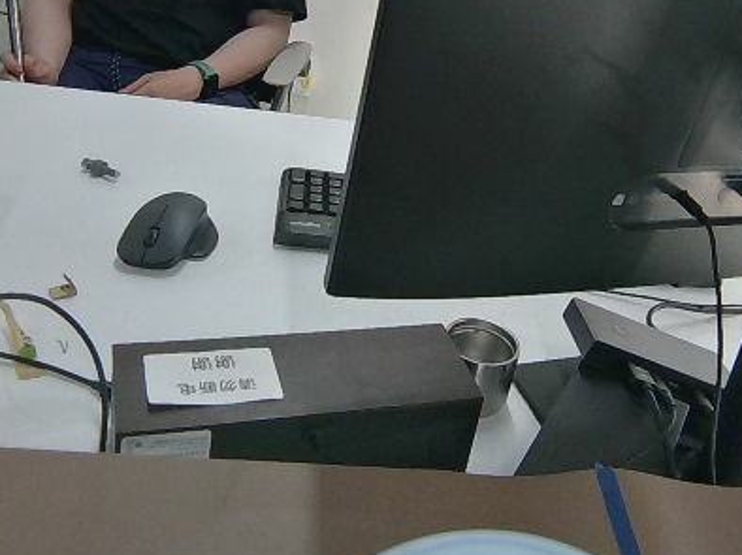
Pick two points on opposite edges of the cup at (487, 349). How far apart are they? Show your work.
Real size ≈ 6.2 cm
Endpoints: (475, 319), (506, 396)
Size in pixels = √((506 − 475)² + (396 − 319)²) = 83 px
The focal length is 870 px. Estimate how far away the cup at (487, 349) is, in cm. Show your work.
Depth = focal length × real size ÷ size in pixels = 870 × 6.2 ÷ 83 = 65.0 cm
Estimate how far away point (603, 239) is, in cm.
55.8
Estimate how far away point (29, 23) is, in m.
1.550
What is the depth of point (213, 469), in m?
0.424
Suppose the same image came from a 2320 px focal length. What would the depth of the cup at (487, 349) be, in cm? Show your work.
Depth = focal length × real size ÷ size in pixels = 2320 × 6.2 ÷ 83 = 173.3 cm
